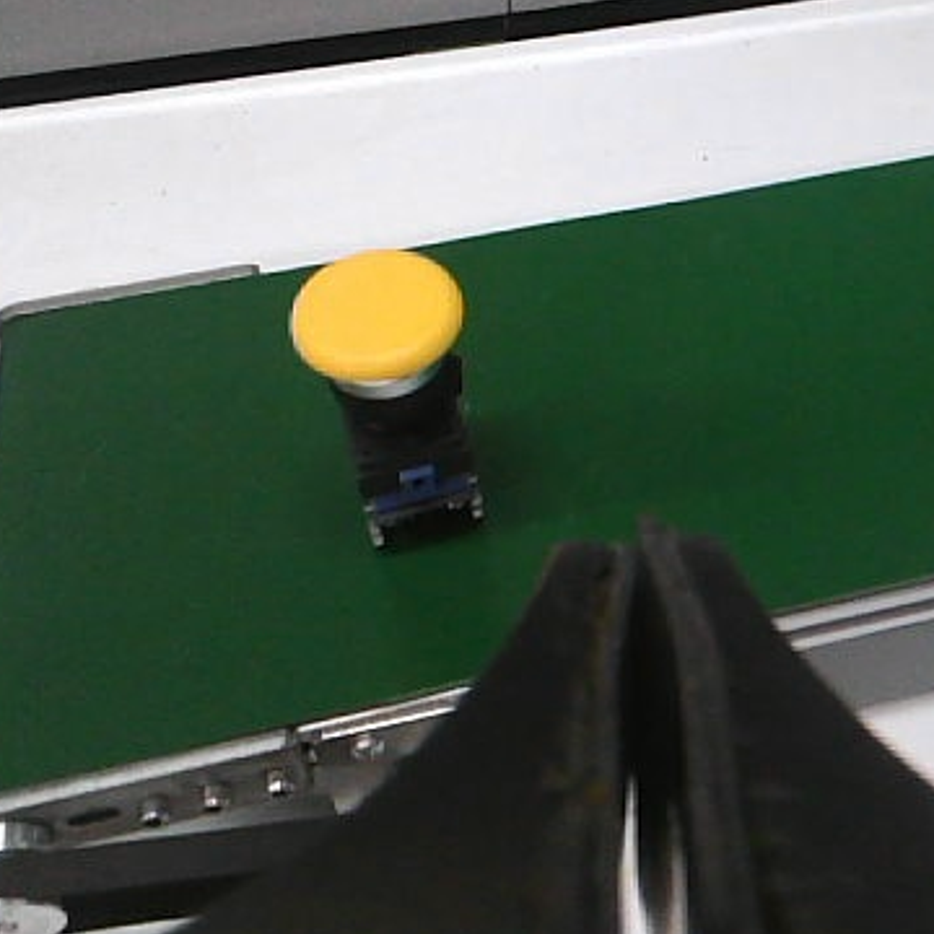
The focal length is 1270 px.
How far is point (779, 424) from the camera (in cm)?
35.4
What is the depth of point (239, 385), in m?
0.36
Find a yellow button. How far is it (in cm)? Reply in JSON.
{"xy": [380, 312], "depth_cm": 27.4}
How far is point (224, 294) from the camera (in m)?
0.39
